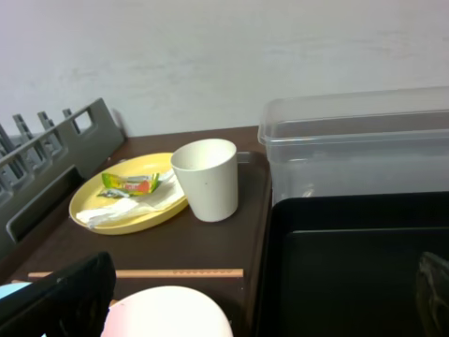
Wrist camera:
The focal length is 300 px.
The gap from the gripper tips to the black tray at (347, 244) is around 0.245 metres.
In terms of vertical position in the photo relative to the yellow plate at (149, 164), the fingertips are further down.
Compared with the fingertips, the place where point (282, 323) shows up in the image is lower.
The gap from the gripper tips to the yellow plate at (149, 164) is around 0.447 metres.
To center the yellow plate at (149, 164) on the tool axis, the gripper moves 0.186 metres to the left and 0.132 metres down.
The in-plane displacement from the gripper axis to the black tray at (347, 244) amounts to 0.090 metres to the right and 0.135 metres down.
